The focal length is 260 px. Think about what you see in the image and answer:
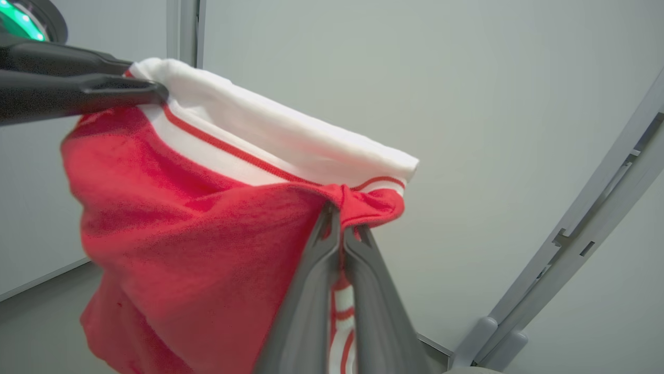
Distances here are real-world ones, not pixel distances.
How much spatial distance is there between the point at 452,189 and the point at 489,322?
0.33 metres

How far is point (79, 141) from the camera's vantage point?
0.12 metres

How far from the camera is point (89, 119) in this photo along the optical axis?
0.420 ft

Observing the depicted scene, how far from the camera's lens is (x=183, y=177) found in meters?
0.12

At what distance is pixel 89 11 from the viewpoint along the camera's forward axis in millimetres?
462

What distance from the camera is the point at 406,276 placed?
2.157ft

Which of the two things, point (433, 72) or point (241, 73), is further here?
point (241, 73)

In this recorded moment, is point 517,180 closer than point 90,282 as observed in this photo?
Yes

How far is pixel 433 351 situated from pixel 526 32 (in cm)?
76.7

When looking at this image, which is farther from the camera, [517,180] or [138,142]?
[517,180]

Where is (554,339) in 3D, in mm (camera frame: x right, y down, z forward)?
(488, 336, 542)

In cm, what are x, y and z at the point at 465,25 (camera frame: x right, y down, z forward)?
(24.3, -29.5, 45.9)

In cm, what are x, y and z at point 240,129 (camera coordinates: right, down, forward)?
(-4.5, -2.9, 12.8)

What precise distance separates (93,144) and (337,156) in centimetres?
12.3

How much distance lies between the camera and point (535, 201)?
491 mm

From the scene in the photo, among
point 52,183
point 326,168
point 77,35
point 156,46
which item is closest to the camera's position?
point 326,168

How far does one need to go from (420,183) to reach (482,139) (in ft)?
0.49

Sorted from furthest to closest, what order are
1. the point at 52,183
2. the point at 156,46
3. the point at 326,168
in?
1. the point at 156,46
2. the point at 52,183
3. the point at 326,168

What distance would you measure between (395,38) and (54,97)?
21.44 inches

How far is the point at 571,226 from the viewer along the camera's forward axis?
47.8 cm

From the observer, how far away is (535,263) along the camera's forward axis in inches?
20.56

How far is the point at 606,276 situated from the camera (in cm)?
46.9

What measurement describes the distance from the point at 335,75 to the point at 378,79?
10.2 cm
